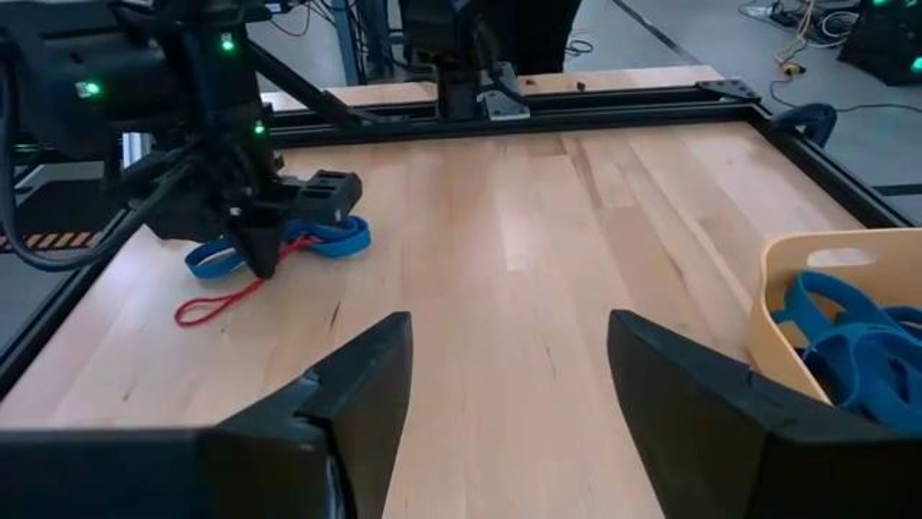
remaining fingertip advance to the yellow basket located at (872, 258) ... 19.5 cm.
the yellow basket L/R of the jaws ... Right.
